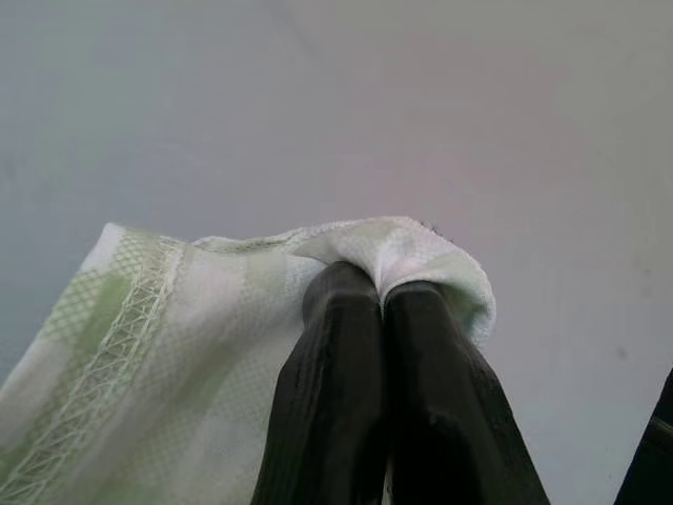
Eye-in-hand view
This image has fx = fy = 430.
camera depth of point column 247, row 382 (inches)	3.6
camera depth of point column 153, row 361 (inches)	3.1
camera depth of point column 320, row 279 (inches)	3.3
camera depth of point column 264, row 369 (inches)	3.7
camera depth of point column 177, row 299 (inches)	3.3
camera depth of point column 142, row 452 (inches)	3.2
